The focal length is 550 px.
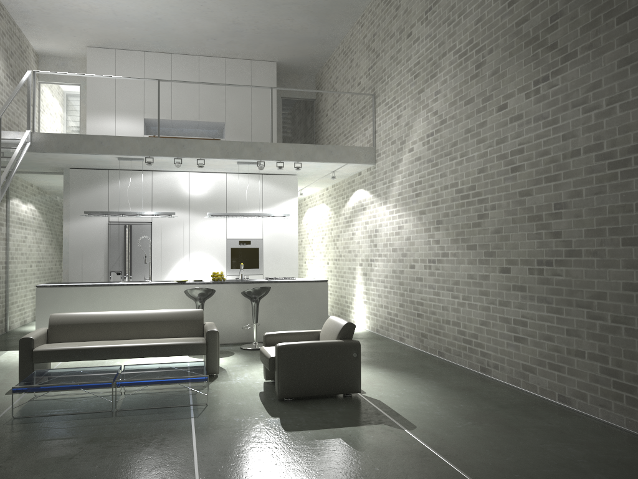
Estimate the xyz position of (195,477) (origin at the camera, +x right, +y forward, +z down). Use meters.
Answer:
(-0.76, 3.43, 1.48)

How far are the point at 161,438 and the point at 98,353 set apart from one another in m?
2.16

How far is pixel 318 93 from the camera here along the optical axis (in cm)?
1385

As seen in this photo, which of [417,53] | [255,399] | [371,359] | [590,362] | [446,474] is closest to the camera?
[446,474]

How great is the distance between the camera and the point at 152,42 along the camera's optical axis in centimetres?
1188

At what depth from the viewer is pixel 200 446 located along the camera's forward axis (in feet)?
13.1

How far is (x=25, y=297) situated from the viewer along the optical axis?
10.3m

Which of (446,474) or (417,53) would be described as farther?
(417,53)

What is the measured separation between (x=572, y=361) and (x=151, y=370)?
3.93 m

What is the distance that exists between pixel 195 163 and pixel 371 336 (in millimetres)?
4248

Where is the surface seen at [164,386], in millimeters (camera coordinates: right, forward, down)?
(-1641, 5880, 1561)

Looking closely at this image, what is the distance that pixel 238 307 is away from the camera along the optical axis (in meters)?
8.73

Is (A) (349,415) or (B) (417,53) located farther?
(B) (417,53)

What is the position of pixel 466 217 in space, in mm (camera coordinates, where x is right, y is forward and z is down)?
(1790, 6685, -268)

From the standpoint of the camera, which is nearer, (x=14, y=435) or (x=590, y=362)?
(x=14, y=435)

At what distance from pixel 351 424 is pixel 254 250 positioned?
257 inches

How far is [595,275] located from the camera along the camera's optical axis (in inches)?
182

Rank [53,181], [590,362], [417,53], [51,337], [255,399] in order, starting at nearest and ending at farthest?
[590,362] → [255,399] → [51,337] → [417,53] → [53,181]

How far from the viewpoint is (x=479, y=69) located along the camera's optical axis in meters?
6.41

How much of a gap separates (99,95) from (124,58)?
994 millimetres

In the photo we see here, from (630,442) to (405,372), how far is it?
2.77 meters

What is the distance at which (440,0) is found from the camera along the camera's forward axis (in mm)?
7377

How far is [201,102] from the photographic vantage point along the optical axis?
12.7 meters
